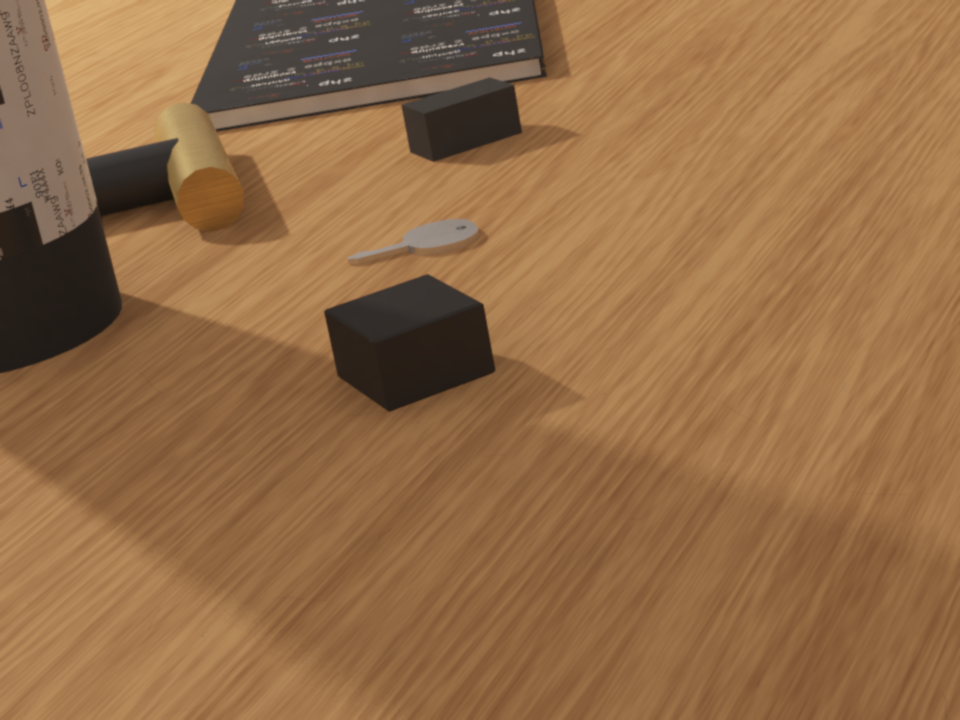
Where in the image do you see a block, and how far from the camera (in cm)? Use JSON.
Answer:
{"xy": [461, 119], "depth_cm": 83.2}

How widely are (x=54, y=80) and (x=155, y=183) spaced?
0.469 feet

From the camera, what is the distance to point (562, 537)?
0.515 meters

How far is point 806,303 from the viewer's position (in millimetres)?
629

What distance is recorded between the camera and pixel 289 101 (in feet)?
3.044

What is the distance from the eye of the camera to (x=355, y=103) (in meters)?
0.929

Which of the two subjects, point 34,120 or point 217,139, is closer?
point 34,120

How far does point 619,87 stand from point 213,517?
1.286 feet

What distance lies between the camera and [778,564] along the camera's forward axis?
0.485 metres

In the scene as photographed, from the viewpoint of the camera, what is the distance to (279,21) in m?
1.076

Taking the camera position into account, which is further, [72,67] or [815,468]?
[72,67]

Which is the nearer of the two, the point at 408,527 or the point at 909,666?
the point at 909,666

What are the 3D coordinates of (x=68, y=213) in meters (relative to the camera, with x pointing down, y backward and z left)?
(-0.051, -0.692, 0.144)

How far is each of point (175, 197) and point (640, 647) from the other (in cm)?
39.4

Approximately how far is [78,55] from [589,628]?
74.3cm

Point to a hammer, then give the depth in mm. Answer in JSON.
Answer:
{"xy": [172, 172], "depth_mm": 810}

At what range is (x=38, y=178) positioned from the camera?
67.9 centimetres

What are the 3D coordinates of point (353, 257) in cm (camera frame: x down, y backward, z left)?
(-3.8, -73.1, 4.7)

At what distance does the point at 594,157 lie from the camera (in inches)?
31.53
